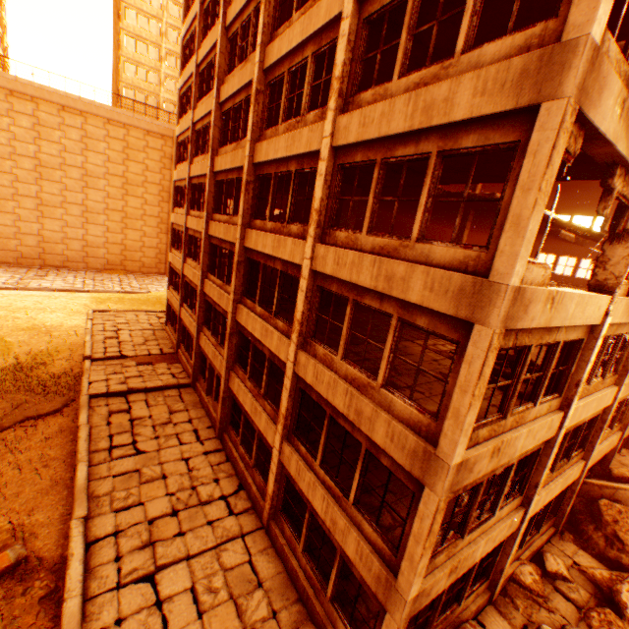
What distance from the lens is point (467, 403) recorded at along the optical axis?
4.89m

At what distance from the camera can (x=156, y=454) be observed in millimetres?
12820

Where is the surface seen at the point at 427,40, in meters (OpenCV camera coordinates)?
(2.97, -7.21, 8.29)

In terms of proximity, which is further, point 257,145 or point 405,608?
point 257,145

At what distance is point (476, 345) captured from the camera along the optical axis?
478 centimetres

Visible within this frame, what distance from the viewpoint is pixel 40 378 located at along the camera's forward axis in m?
17.2

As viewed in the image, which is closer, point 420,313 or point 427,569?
point 420,313

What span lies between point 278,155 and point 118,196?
122 feet

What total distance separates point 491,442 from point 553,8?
9.04 metres

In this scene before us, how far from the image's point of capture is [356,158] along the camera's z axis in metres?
7.17

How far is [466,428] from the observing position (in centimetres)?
504

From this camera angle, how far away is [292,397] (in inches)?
370

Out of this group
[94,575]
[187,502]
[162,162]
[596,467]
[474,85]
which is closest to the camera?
[474,85]

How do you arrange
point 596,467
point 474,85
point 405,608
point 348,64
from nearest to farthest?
point 474,85 < point 405,608 < point 348,64 < point 596,467

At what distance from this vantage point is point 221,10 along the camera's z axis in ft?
45.9

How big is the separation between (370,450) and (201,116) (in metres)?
18.8

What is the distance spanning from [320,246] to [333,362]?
2.97 metres

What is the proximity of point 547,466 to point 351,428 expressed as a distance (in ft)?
18.5

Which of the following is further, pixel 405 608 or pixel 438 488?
pixel 405 608

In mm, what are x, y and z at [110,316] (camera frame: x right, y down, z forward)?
(-17548, 211, 27062)

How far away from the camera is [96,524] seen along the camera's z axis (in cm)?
968

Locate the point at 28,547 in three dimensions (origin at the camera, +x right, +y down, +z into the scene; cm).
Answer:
(-812, 664, 895)

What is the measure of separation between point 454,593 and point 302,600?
445 cm
